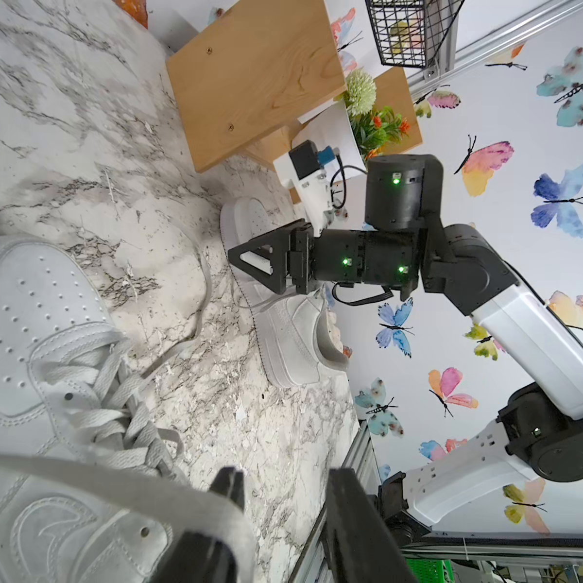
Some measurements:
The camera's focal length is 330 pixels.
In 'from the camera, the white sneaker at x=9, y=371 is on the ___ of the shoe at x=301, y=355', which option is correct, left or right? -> left
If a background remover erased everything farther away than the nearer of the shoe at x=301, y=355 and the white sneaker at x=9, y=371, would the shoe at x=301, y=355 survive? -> no
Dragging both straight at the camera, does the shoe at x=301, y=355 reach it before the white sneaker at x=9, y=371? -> no
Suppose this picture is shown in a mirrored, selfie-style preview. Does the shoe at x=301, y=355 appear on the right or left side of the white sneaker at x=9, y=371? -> left
